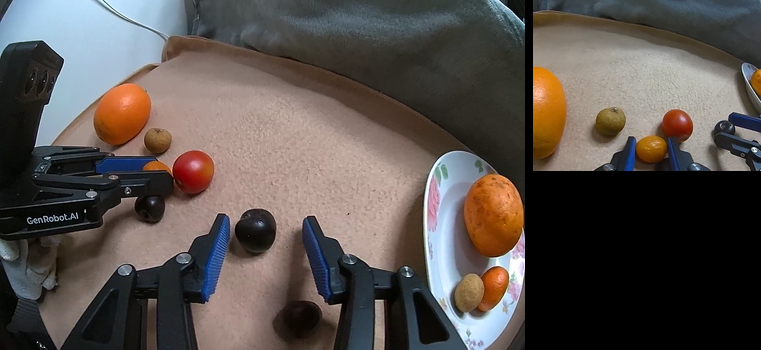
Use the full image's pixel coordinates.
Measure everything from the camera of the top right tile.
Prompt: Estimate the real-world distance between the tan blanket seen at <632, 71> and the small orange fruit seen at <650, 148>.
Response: Approx. 10.2 cm

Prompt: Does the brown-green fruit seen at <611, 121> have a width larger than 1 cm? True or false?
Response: True

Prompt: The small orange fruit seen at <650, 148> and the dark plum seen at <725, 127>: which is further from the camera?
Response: The dark plum

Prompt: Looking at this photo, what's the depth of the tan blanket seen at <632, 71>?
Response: Approx. 17.1 cm

